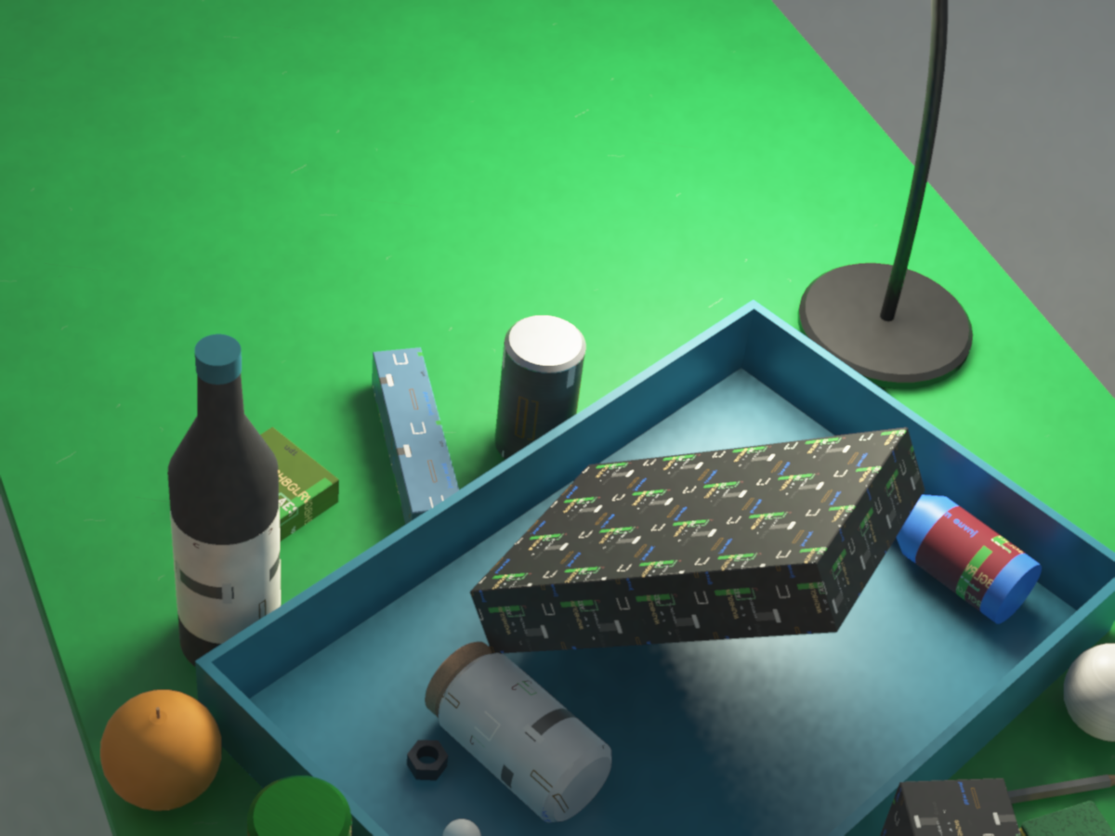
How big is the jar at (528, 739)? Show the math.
Actual span ≈ 14.3 cm
Edges: (443, 661), (592, 798)
Span in the image = √((592 − 443)² + (798 − 661)²) = 202 px
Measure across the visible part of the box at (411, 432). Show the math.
Actual span ≈ 4.6 cm
Edges: (386, 439), (441, 426)
Span in the image = √((441 − 386)² + (439 − 426)²) = 57 px
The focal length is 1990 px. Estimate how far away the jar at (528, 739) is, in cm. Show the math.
Distance from the camera = focal length × actual span ÷ span in the image = 1990 × 14.3 ÷ 202 = 140.9 cm
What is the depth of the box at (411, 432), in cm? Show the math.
Distance from the camera = focal length × actual span ÷ span in the image = 1990 × 4.6 ÷ 57 = 160.6 cm
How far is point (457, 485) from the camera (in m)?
1.588
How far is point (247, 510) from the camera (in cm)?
135.9
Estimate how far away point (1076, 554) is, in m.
1.569
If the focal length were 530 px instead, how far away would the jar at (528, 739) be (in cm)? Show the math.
Distance from the camera = focal length × actual span ÷ span in the image = 530 × 14.3 ÷ 202 = 37.5 cm
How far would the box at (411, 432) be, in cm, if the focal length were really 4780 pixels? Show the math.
Distance from the camera = focal length × actual span ÷ span in the image = 4780 × 4.6 ÷ 57 = 385.8 cm
